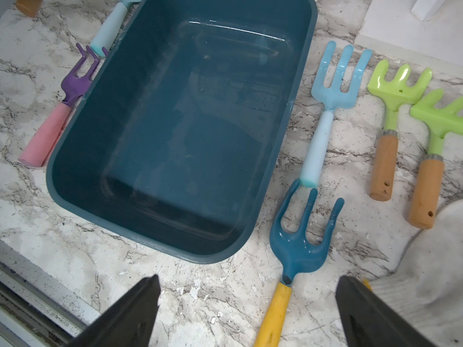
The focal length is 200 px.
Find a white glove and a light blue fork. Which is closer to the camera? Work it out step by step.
White glove: pixel (456, 288), depth ~ 21.2 cm
Light blue fork: pixel (335, 99), depth ~ 28.7 cm
Compare the depths: 21.2 < 28.7
Closer to the camera: white glove
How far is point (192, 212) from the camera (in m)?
0.264
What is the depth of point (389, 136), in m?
0.255
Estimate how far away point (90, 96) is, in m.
0.246
